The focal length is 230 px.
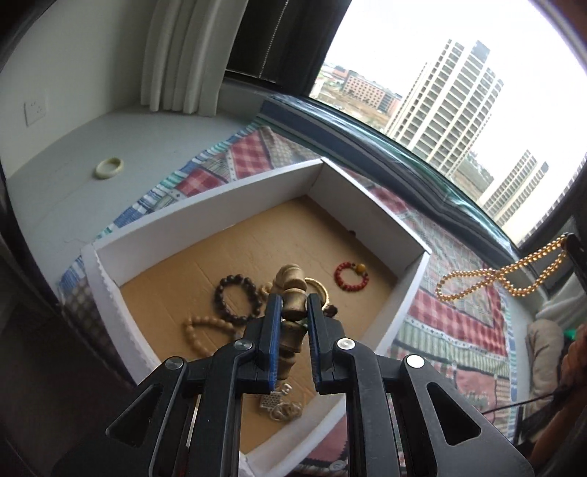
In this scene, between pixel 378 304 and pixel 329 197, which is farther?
pixel 329 197

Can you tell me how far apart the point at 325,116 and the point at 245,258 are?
553 millimetres

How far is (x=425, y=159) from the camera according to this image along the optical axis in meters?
0.71

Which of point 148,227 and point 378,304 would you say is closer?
point 148,227

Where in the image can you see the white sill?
[73, 184]

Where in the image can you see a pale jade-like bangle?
(108, 168)

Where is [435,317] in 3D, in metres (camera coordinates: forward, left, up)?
(0.419, -0.327, -0.167)

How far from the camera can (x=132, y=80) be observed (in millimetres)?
530

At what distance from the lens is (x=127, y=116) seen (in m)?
0.54

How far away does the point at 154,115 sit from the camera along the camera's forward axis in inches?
23.16

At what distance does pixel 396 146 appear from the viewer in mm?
669

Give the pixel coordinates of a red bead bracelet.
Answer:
[351,276]

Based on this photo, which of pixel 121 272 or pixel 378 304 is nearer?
pixel 121 272

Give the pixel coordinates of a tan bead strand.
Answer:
(206, 327)

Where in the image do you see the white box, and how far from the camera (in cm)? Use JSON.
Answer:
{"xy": [206, 217], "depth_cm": 31.6}

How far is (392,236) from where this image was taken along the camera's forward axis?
0.43m

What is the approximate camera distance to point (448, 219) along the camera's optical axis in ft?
2.16

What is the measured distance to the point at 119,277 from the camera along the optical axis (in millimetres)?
243

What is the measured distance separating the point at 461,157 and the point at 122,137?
3.769 ft

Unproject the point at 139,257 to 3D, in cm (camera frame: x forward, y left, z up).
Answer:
(25.5, 20.4, -1.8)

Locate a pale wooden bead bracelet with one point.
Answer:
(292, 294)

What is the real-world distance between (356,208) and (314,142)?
13.35 inches

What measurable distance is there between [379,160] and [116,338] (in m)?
0.75
